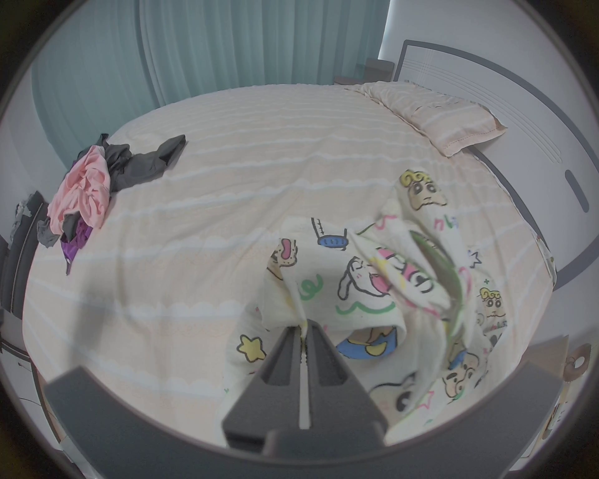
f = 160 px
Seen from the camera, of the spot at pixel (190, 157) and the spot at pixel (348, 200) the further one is the spot at pixel (190, 157).
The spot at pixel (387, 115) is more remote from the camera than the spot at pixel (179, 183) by 9.2 in.
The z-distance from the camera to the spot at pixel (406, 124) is 16.8 in.
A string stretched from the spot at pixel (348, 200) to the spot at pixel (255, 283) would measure 6.3 in.
